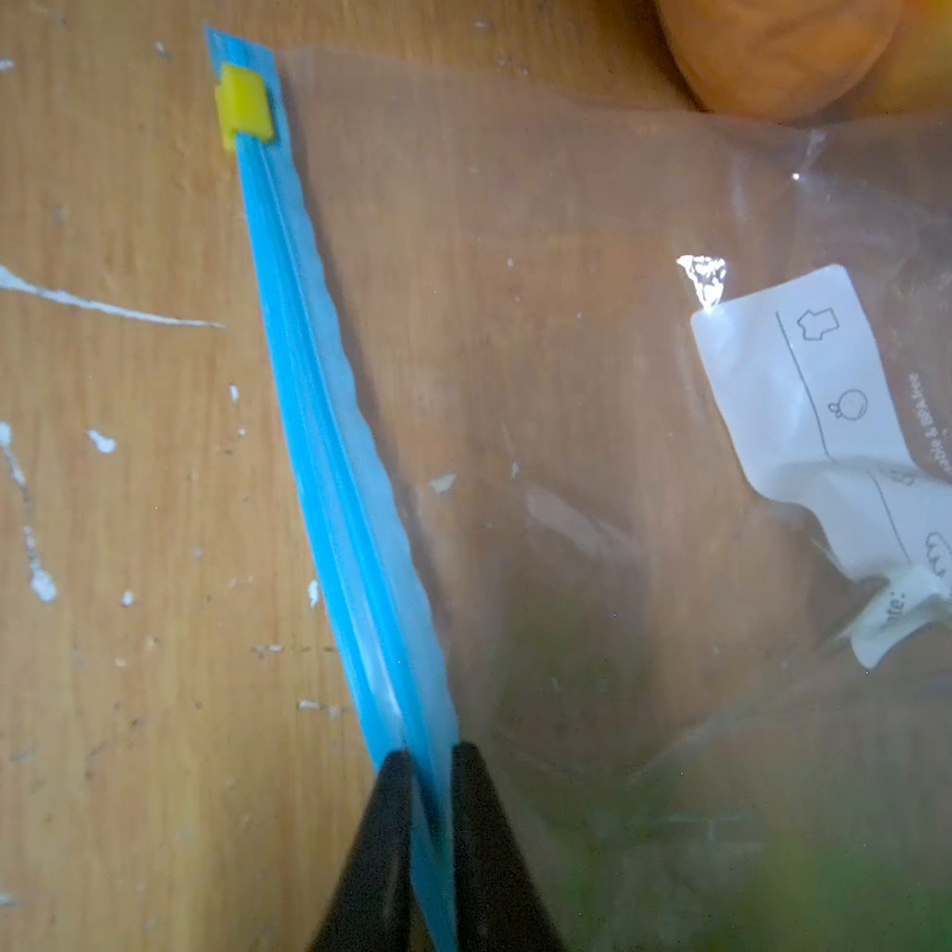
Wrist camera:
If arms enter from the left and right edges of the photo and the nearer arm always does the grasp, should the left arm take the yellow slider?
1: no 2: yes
2
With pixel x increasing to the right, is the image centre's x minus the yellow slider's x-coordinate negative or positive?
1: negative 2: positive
2
